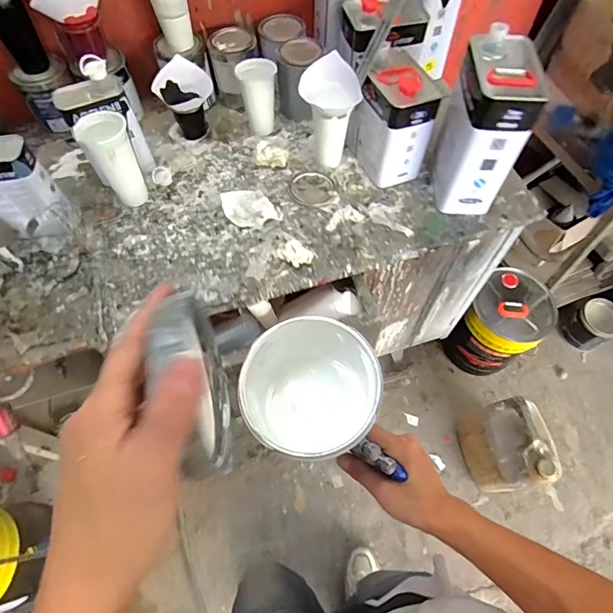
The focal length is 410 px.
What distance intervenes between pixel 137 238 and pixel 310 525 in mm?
993

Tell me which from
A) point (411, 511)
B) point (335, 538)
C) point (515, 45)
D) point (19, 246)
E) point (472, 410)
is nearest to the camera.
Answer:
point (411, 511)

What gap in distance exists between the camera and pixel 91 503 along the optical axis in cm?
18.4

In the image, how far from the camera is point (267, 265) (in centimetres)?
75.5

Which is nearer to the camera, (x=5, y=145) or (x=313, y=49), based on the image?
(x=5, y=145)

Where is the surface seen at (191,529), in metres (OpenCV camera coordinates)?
(-0.350, 0.679, 1.280)

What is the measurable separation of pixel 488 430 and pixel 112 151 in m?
1.109

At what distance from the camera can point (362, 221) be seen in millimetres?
802

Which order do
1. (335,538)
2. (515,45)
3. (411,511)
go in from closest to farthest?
1. (411,511)
2. (515,45)
3. (335,538)

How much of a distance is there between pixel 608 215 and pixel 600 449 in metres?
0.802

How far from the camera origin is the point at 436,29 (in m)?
0.898

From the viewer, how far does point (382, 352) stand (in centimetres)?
127.8

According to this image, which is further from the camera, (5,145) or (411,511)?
(5,145)

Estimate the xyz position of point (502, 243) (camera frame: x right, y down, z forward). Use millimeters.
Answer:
(438, -140, 911)

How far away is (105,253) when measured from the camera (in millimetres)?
761

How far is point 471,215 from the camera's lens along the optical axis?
2.684 ft

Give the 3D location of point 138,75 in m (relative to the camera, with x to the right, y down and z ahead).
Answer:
(-0.371, -0.511, 0.927)

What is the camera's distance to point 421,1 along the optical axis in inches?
33.58

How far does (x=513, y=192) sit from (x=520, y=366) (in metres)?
0.838

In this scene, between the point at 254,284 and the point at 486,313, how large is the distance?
795mm

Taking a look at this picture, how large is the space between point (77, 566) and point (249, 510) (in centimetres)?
122.5

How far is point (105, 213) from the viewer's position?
32.46 inches

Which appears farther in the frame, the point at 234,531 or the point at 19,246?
the point at 234,531
